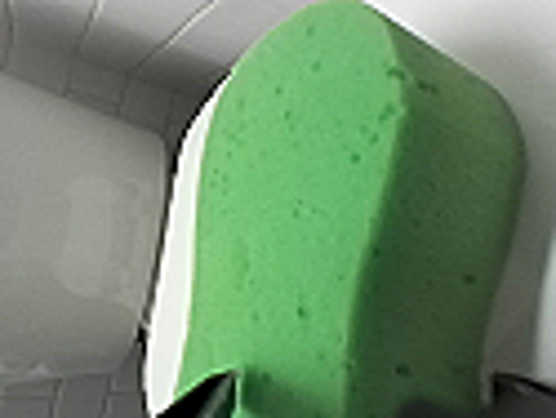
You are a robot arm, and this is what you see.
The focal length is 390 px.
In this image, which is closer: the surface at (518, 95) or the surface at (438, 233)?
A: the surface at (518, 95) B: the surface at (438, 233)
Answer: B: the surface at (438, 233)
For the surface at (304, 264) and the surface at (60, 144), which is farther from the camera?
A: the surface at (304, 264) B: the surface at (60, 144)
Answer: B: the surface at (60, 144)
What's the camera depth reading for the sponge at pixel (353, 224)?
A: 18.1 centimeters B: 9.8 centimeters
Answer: B: 9.8 centimeters
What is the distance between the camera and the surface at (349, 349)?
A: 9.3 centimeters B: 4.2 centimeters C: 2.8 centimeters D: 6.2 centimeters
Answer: A: 9.3 centimeters
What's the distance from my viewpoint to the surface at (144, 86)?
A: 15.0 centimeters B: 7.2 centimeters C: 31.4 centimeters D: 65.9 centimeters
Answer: D: 65.9 centimeters
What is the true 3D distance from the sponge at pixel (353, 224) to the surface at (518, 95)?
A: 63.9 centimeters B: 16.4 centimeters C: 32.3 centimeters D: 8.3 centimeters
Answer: D: 8.3 centimeters
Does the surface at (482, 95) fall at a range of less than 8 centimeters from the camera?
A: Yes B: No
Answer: B: No
